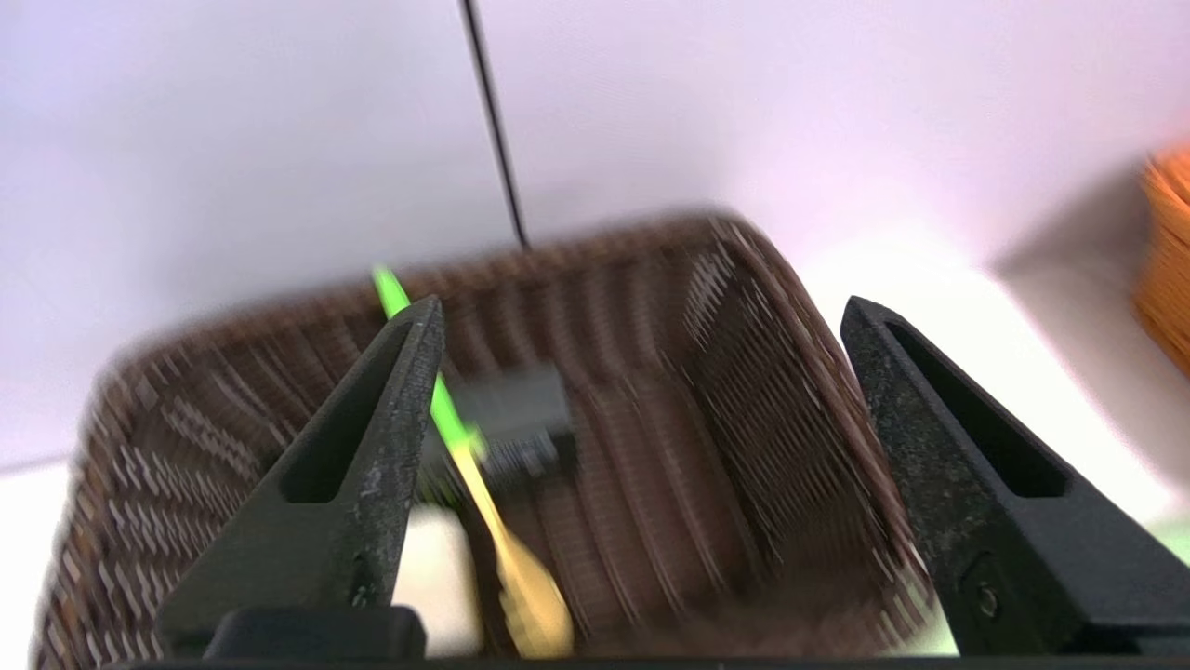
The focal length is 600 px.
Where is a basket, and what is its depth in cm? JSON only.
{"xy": [1163, 289], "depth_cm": 33.0}
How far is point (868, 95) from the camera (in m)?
0.259
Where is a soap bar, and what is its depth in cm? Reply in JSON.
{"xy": [435, 573], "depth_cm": 28.8}
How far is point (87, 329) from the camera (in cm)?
27.6
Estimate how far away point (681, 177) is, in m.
0.276
